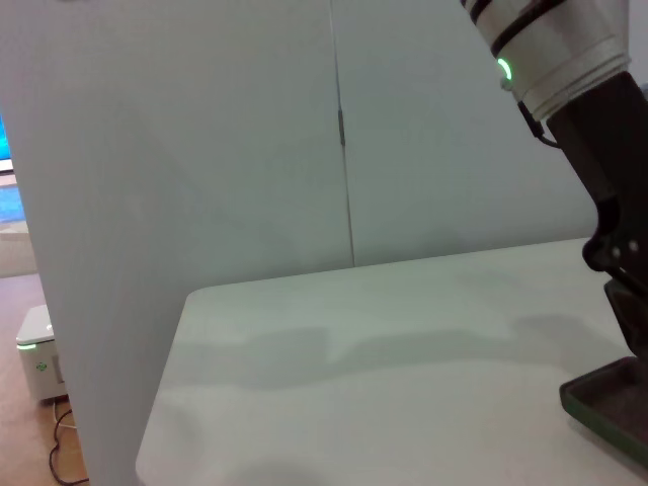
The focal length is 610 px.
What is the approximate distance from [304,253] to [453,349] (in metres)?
0.263

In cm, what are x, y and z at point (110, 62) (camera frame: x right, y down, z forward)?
(-22.5, -18.7, 63.4)

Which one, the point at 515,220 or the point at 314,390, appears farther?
the point at 515,220

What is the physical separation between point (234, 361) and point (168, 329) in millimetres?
226

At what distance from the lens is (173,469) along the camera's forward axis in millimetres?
393

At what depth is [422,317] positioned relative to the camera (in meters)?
0.593

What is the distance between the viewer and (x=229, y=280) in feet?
2.379

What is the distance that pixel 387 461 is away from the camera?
0.386m

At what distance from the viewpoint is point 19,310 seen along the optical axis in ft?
7.680

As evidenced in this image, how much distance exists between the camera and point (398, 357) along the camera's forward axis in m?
0.515

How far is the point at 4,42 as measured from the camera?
0.609 metres

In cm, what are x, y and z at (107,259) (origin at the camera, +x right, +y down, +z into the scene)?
(-24.9, 1.7, 68.9)

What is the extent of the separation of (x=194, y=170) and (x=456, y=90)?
0.314 metres

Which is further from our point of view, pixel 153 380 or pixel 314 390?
pixel 153 380

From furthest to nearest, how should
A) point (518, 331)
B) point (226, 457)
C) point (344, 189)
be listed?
point (344, 189), point (518, 331), point (226, 457)

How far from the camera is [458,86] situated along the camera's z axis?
71.6cm

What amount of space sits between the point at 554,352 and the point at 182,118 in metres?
0.438
